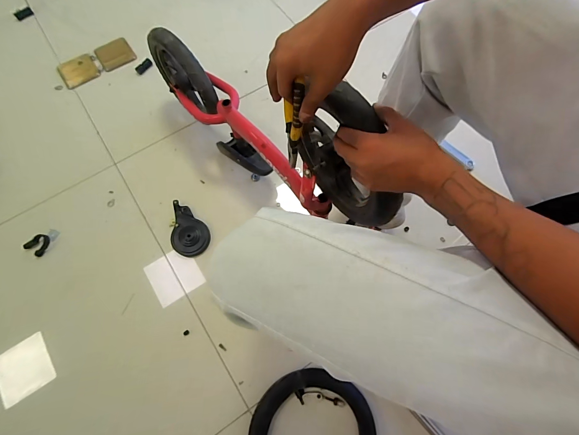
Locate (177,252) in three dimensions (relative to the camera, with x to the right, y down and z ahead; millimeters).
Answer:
(-317, 100, 843)

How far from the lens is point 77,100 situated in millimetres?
989

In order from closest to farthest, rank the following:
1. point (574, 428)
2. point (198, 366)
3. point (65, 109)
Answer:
point (574, 428) → point (198, 366) → point (65, 109)

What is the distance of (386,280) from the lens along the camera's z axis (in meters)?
0.249

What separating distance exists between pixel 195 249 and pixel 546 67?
0.770m

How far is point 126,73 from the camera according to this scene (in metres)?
1.029

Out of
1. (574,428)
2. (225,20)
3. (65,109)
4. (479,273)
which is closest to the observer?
(574,428)

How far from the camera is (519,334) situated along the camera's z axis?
0.239 m

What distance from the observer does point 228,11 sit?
3.767 feet

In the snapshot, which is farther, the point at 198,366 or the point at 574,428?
the point at 198,366

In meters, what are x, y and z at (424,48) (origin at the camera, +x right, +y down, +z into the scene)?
(0.176, -0.220, 0.391)

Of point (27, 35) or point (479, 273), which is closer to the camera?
point (479, 273)

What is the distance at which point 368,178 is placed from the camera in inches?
14.51

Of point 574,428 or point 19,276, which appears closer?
point 574,428

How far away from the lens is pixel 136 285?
0.808 metres

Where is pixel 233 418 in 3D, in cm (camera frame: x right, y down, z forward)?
(-13.5, 48.1, 71.5)

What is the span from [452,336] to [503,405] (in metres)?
0.056

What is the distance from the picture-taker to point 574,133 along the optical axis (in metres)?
0.329

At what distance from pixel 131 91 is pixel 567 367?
3.913 ft

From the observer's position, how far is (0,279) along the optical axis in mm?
801

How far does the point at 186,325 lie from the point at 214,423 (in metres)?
0.235

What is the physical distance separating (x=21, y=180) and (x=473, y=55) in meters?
1.183

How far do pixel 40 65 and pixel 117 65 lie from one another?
0.940ft
